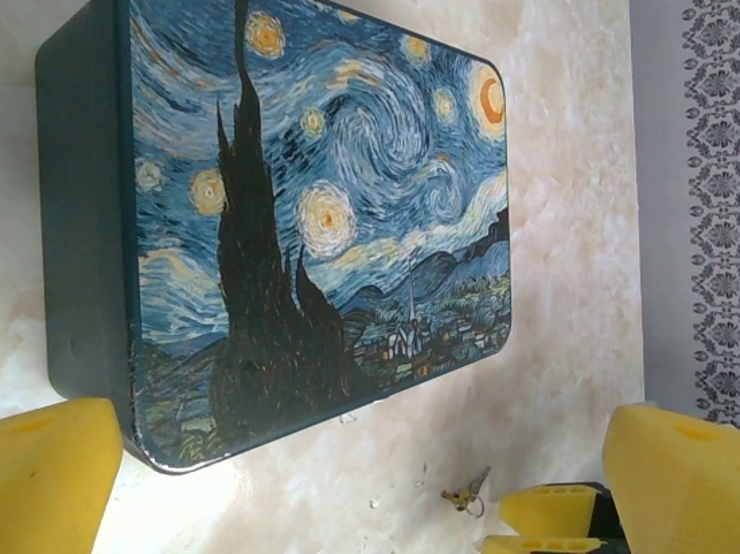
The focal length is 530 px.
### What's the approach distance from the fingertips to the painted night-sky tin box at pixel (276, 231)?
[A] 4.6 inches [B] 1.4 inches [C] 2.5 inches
C

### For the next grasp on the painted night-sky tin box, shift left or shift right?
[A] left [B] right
A

